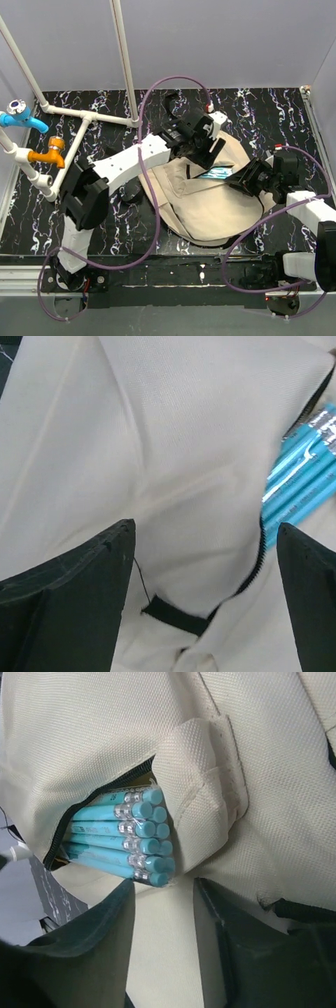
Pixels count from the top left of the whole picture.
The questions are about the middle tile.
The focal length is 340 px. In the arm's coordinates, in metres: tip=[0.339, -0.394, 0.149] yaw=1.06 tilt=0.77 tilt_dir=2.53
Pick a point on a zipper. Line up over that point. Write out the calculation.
Zipper: at (261, 551)
Where the gripper would land: (200, 519)
Error right in the picture ~ 0.032 m
Error up in the picture ~ -0.019 m
Picture right, in the arm's axes = (cos(yaw), sin(yaw)) = (cos(1.06), sin(1.06)) = (0.489, 0.872)
Picture up, in the arm's axes = (-sin(yaw), cos(yaw)) = (-0.872, 0.489)
Move = error right * picture right + error up * picture up = 0.032 * (0.489, 0.872) + (-0.019) * (-0.872, 0.489) = (0.032, 0.019) m
Target = tip + move = (0.339, -0.394) + (0.032, 0.019) = (0.371, -0.375) m
Distance to move = sqrt(0.032**2 + 0.019**2) = 0.037 m
Lined up before the move (within 0.02 m)? 0.037 >= 0.02, so no
